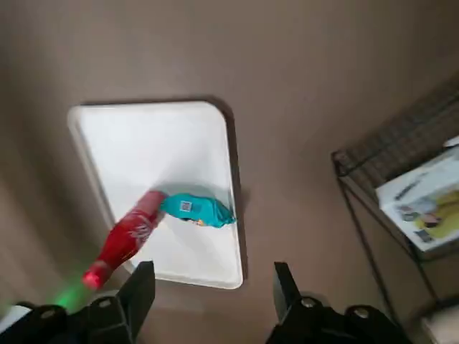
pointing at the tray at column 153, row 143: required horizontal and vertical move
a) 0.116 m to the right and 0.068 m up
b) 0.116 m to the left and 0.068 m down
c) 0.116 m to the left and 0.068 m up
d) 0.116 m to the right and 0.068 m down
c
lateral delta fingertips to the cola
a) 0.142 m to the right
b) 0.142 m to the left
b
how far is the chips away from the gripper tips
a) 0.178 m
b) 0.297 m
c) 0.829 m
d) 0.497 m
b
How far forward along the approach axis does the cola sit relative to the gripper's fingertips?
a) 0.114 m
b) 0.224 m
b
Along the gripper's pointing direction, how far is the fingertip plane from the tray?
a) 1.352 m
b) 0.142 m
c) 0.637 m
d) 0.301 m
d
